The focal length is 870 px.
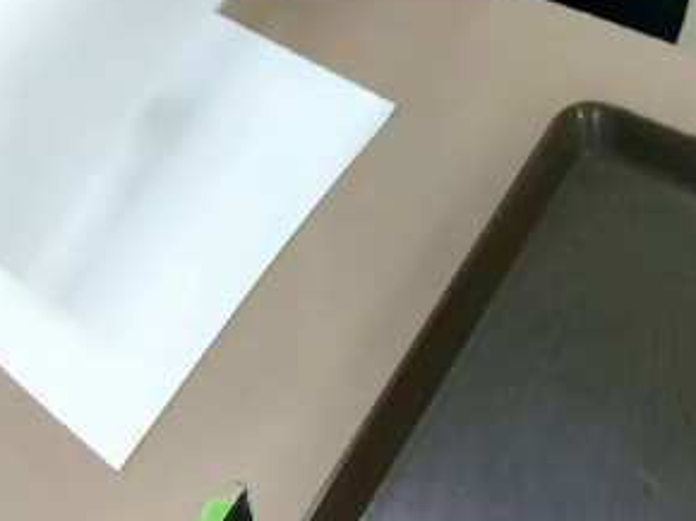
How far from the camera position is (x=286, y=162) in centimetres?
58.6

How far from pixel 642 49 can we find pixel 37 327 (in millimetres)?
459

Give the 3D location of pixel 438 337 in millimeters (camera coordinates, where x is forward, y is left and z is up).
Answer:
(479, -49, -43)

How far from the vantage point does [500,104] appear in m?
0.565

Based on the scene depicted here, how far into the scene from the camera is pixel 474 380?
18.91 inches

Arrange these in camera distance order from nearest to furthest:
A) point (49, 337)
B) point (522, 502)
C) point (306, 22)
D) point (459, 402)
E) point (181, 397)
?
point (522, 502), point (459, 402), point (181, 397), point (49, 337), point (306, 22)

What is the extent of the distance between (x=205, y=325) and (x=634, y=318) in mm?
263

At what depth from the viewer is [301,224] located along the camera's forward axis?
56.0cm

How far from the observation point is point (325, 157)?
0.580m

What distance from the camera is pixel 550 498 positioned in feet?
1.445

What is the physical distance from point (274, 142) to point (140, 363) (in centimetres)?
17.5

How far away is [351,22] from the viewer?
2.065 ft

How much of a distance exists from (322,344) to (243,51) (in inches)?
9.82

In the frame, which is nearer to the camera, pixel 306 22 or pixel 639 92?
pixel 639 92

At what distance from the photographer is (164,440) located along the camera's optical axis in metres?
0.517

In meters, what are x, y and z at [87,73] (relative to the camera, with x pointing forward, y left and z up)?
(0.465, 0.148, 0.103)

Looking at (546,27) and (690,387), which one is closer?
(690,387)

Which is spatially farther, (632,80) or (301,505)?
(632,80)

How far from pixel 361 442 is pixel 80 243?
0.873 feet

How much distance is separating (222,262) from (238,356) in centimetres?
6.7

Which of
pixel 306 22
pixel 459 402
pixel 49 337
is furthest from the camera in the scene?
pixel 306 22

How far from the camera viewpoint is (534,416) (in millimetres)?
463

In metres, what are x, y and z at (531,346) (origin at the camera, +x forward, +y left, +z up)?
(0.480, -0.103, -0.049)
